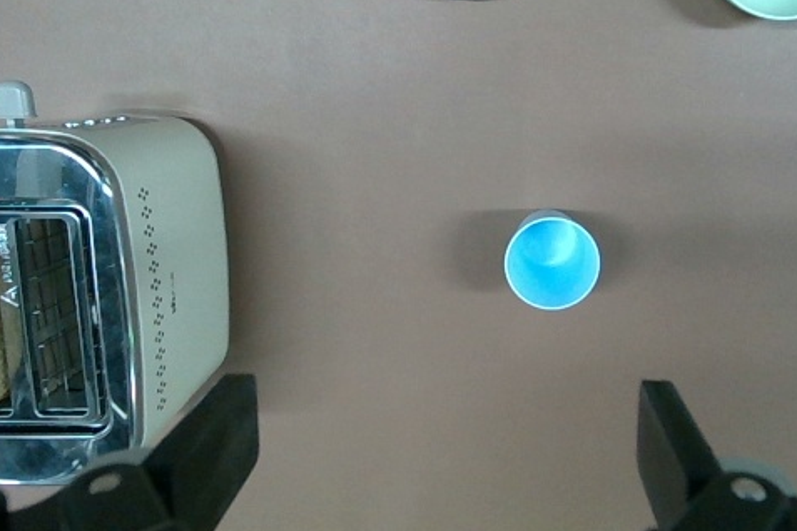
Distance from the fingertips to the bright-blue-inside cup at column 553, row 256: 0.44 m.
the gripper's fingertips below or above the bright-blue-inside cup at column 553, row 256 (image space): Below.
